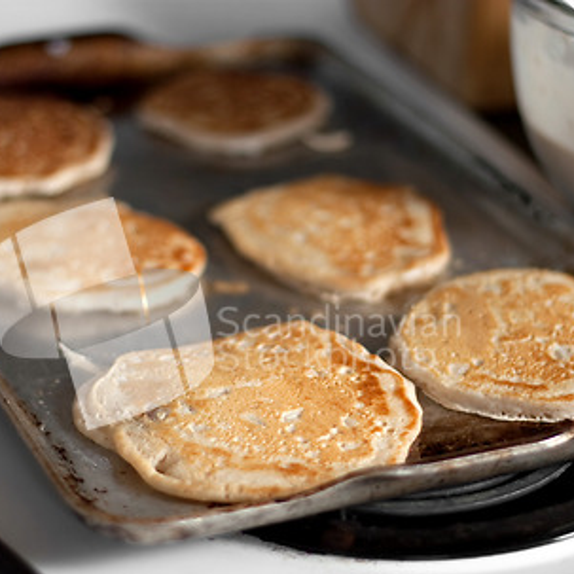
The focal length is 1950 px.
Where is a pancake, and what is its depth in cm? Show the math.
Pixel: (269, 415)
Edge pixels: (103, 438), (413, 396)
Apparent size = sqrt((413 - 103)^2 + (438 - 396)^2) = 313 px
Physical size: about 11.1 cm
Depth = focal length * physical size / apparent size = 1950 * 11.1 / 313 = 69.2 cm
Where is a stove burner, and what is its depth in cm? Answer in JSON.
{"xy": [482, 514], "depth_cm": 67.2}
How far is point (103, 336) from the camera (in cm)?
77.0
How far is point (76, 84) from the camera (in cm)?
100.4
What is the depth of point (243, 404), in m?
0.705
